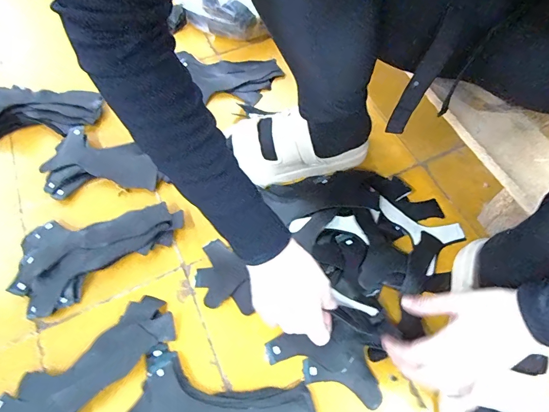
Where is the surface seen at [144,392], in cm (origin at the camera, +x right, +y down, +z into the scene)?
(-15.1, 21.8, 43.0)

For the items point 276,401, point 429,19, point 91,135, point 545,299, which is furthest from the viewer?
point 91,135

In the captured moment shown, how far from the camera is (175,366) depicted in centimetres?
44.3

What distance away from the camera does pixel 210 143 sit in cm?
29.9

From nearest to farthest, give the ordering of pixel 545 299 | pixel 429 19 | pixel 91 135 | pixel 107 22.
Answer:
1. pixel 107 22
2. pixel 545 299
3. pixel 429 19
4. pixel 91 135

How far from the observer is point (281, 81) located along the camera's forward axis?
684 mm

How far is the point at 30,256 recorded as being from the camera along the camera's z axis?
1.674 feet

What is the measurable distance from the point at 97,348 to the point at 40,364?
3.10 inches

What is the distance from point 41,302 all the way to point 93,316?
7.1cm

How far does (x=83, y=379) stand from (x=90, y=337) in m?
0.053

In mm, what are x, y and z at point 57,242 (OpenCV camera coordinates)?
(-307, 51, 525)

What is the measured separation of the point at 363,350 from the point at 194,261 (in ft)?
0.842

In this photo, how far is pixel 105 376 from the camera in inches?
17.16

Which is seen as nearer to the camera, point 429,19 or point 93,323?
point 429,19

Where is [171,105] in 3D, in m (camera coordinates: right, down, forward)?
(-0.078, -0.076, 0.277)

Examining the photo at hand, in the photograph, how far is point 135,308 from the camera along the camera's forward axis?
482 mm

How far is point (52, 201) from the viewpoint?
0.574 m

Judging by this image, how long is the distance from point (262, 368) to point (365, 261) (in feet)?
0.624

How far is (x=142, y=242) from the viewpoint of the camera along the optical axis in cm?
51.8

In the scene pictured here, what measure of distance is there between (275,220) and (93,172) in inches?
15.60

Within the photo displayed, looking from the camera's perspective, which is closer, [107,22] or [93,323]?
[107,22]

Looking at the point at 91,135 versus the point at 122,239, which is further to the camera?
the point at 91,135

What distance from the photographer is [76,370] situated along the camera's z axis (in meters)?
0.444
